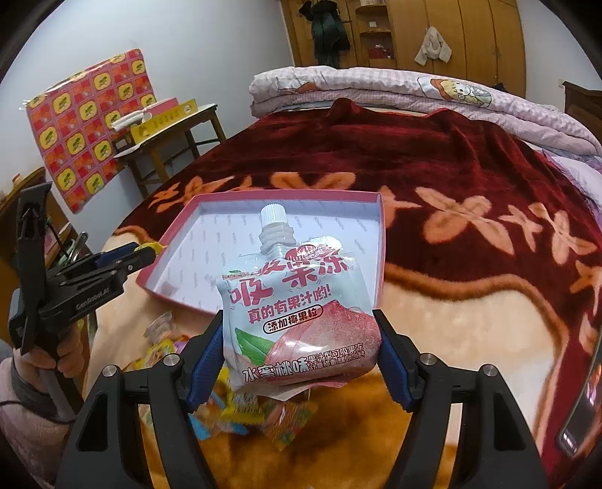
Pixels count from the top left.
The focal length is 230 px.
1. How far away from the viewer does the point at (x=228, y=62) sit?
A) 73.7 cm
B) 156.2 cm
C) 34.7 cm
B
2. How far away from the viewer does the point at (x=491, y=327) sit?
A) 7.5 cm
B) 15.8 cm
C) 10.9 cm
B
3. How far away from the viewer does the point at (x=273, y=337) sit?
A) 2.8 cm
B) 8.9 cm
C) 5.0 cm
B
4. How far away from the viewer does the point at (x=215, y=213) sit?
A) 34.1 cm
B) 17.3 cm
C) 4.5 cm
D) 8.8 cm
A
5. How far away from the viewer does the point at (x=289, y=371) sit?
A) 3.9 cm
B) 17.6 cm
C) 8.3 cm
C
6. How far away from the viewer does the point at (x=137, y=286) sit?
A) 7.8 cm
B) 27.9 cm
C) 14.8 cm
B
